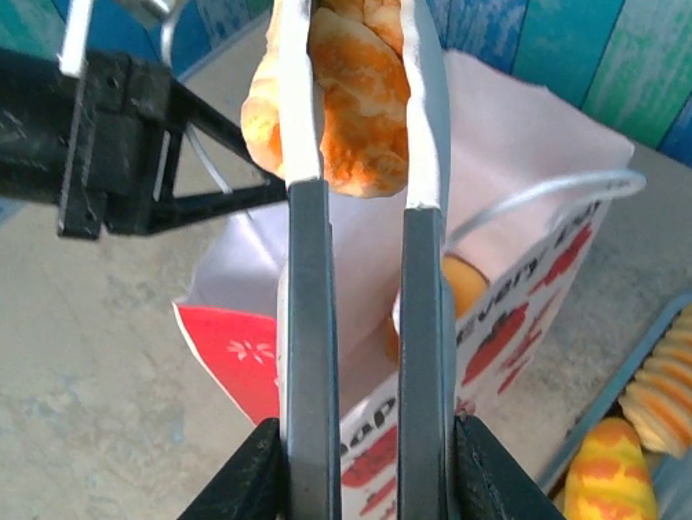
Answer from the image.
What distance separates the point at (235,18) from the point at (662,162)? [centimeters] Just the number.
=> 59.2
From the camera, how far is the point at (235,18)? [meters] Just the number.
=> 0.777
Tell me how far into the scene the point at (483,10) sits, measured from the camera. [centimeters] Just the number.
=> 61.6
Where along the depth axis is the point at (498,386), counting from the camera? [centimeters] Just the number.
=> 40.1
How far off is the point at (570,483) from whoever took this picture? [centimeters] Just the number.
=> 39.6
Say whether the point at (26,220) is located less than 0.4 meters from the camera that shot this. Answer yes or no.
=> no
